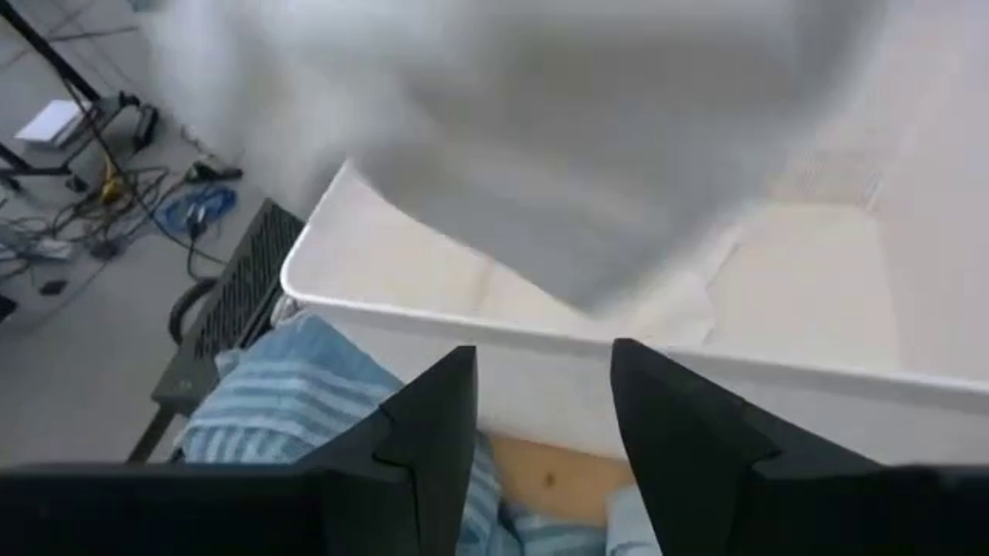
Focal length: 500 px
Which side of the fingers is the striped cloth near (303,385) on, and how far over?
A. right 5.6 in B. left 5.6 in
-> B.
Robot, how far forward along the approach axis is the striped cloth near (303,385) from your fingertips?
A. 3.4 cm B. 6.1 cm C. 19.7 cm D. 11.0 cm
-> C.
